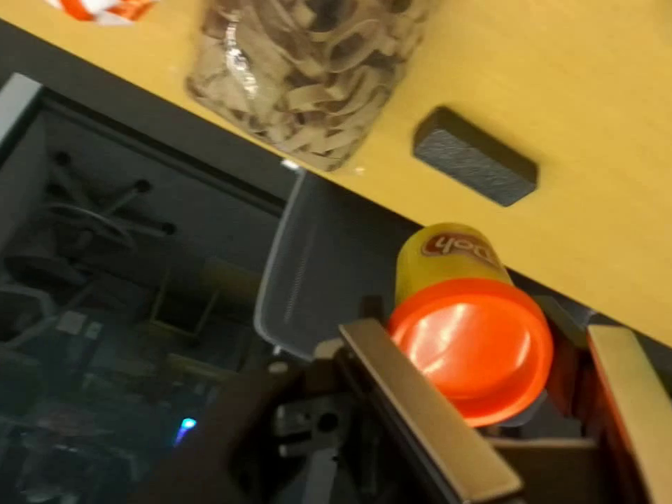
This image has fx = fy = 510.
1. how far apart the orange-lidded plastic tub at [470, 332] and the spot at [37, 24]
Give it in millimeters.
Approximately 564 mm.
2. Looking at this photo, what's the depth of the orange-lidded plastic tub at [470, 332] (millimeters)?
Approximately 151 mm.
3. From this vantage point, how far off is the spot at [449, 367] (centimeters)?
Approximately 15.5 cm.
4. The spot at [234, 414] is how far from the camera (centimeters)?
Approximately 9.8 cm.
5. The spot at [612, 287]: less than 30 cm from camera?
No.
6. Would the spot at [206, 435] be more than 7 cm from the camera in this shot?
Yes.
